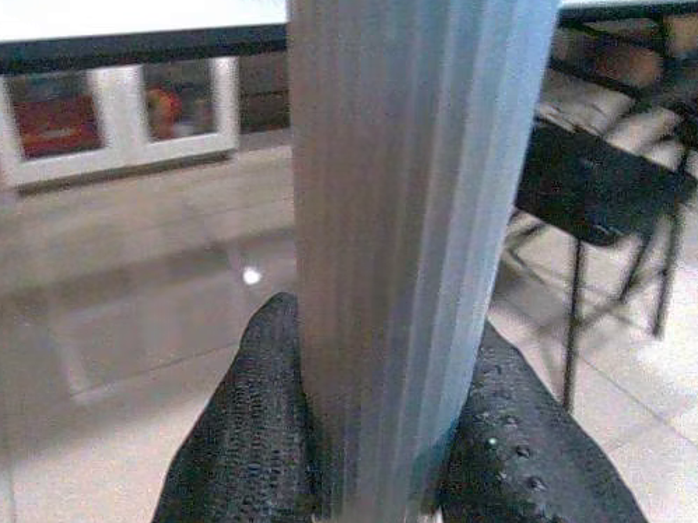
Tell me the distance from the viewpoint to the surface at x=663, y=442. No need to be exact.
Approximately 41 in.
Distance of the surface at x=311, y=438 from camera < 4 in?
Yes.
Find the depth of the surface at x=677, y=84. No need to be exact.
Approximately 35 in.
